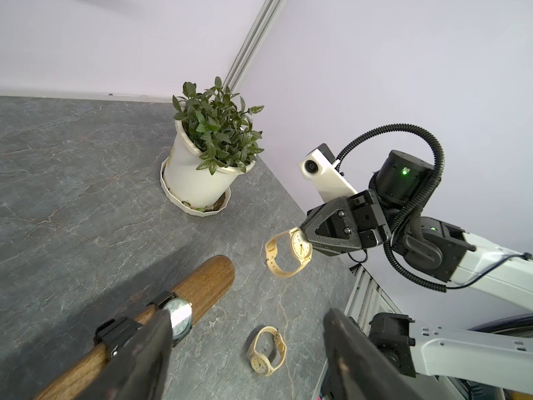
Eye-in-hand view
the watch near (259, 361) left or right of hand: right
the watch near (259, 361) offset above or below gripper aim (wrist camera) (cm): down 28.9
